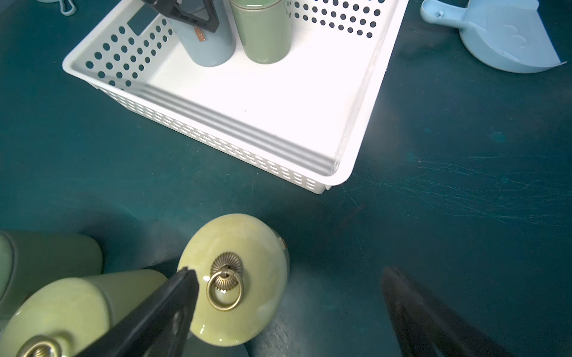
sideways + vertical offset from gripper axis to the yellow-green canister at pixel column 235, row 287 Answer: 1.4 in left, then 1.6 in down
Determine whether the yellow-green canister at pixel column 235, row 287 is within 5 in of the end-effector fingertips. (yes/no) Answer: yes
